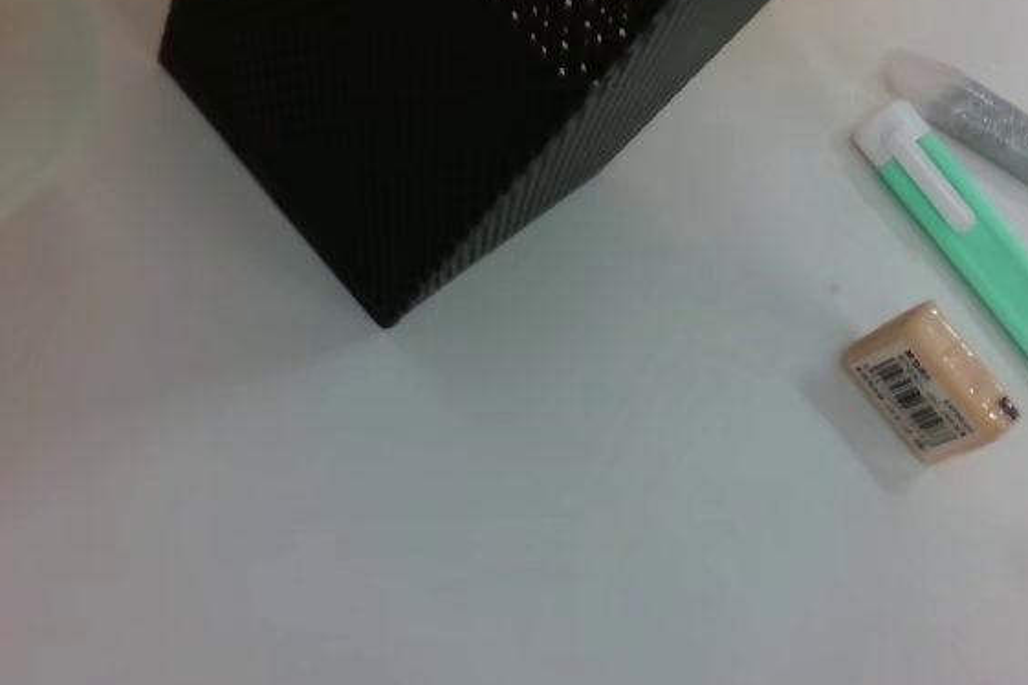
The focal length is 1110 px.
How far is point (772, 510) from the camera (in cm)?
23.6
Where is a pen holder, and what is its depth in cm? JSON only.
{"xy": [433, 97], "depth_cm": 16.9}
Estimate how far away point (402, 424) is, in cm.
21.2
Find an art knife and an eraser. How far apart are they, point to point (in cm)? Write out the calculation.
Art knife: pixel (962, 226), depth ≈ 27.8 cm
Eraser: pixel (929, 381), depth ≈ 24.4 cm
Gap in the image plane ≈ 4.4 cm
Depth gap = 27.8 − 24.4 = 3.4 cm
Straight-line distance = √(gap in the image plane² + depth gap²) = √(4.4² + 3.4²) = 5.6 cm
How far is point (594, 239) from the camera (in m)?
0.246
